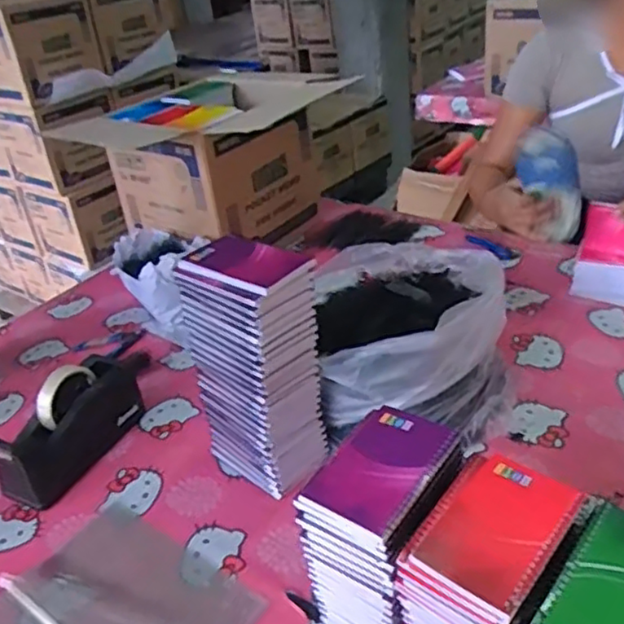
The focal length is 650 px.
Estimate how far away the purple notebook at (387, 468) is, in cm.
55.7
